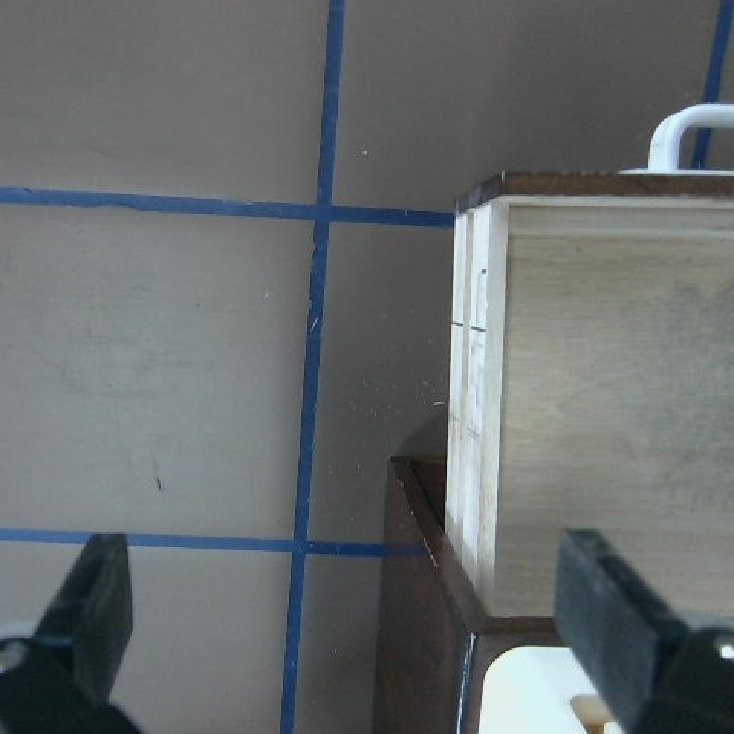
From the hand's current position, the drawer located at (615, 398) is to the right.
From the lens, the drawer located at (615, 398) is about 36.7 cm away.
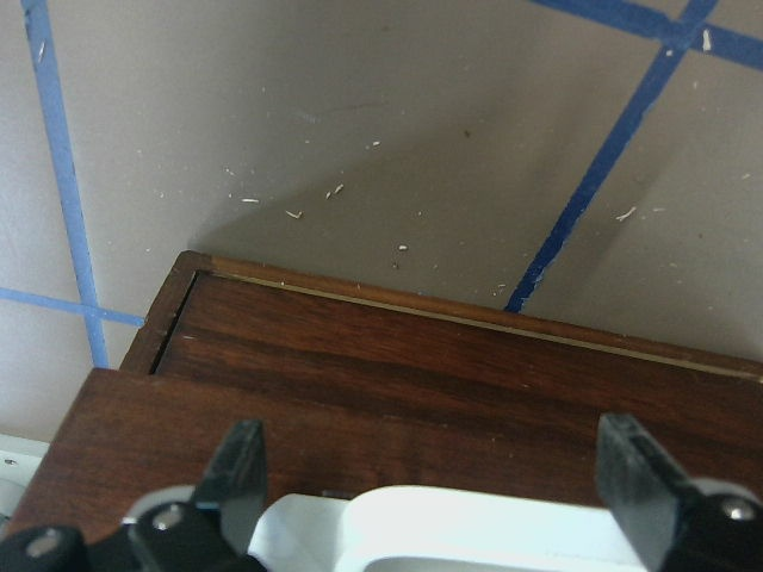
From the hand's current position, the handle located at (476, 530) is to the right.
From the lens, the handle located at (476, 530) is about 18.6 cm away.
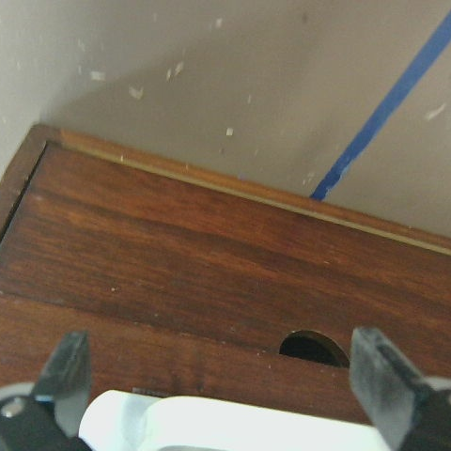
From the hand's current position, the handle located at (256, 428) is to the right.
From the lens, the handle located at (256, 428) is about 17.4 cm away.
